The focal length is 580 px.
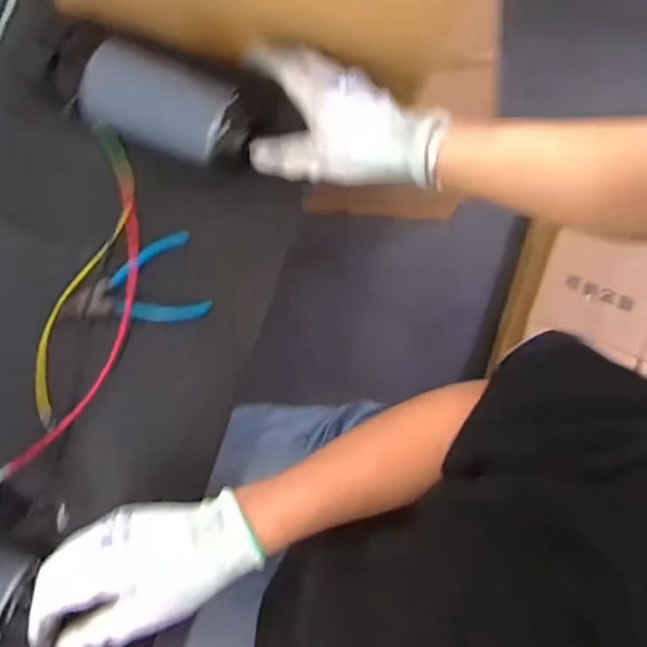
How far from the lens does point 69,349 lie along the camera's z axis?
1.807ft

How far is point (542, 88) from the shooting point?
1363 millimetres

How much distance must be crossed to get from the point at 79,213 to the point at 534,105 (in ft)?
3.871

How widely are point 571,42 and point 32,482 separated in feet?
4.389

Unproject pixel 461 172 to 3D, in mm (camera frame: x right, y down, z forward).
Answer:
(99, -109, 416)

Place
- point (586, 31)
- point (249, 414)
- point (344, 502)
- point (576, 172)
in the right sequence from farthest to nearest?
point (586, 31) > point (249, 414) > point (344, 502) > point (576, 172)

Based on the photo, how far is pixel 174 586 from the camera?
0.404m

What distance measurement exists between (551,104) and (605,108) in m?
0.133

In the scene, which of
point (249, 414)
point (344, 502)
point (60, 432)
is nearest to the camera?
point (344, 502)

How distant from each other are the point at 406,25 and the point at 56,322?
1.314 ft

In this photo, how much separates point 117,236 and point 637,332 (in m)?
1.120

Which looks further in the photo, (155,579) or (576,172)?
(155,579)

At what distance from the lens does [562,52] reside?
1291 millimetres

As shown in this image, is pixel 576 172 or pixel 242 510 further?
pixel 242 510

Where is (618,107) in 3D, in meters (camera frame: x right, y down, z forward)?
(0.636, -0.465, 1.247)

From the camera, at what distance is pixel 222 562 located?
41.7 cm

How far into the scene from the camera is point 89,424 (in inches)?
21.13

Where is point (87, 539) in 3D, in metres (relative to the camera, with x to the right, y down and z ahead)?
(-0.166, 0.151, 0.405)

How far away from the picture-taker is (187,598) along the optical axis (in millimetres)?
408

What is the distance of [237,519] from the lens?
1.421ft

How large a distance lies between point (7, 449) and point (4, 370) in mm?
75

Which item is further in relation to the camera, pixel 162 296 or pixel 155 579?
pixel 162 296

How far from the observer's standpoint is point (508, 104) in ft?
4.695
